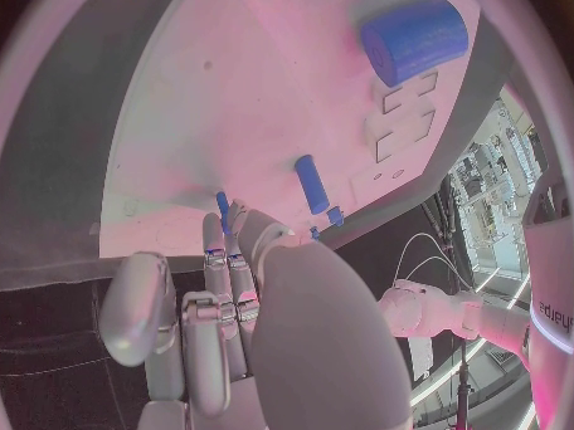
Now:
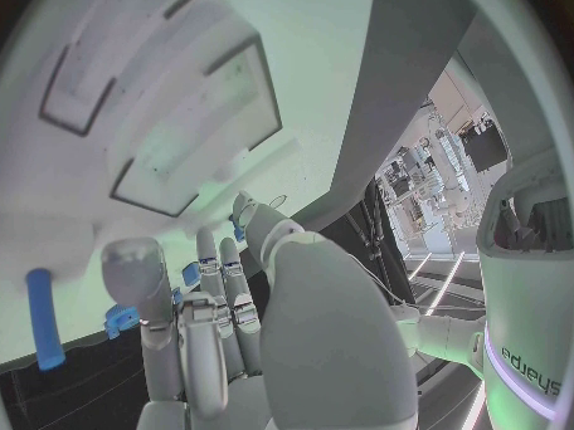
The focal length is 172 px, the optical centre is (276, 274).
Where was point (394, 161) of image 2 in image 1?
[466, 158]
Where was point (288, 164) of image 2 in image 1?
[412, 151]
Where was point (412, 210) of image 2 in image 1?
[483, 214]
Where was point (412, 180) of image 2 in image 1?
[484, 181]
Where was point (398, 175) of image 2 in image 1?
[470, 173]
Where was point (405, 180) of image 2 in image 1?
[478, 180]
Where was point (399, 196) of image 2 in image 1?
[471, 197]
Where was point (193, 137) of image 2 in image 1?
[404, 130]
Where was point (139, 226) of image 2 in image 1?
[346, 162]
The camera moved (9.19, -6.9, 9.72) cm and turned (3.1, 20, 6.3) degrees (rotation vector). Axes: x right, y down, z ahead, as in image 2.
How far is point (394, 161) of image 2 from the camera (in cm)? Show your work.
Match in image 1: (466, 158)
Lens distortion: too large to triangulate
Depth by eye ≈ 264.2 cm
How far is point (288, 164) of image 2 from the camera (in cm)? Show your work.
Match in image 1: (412, 151)
Lens distortion: too large to triangulate
Depth by eye ≈ 13.1 cm
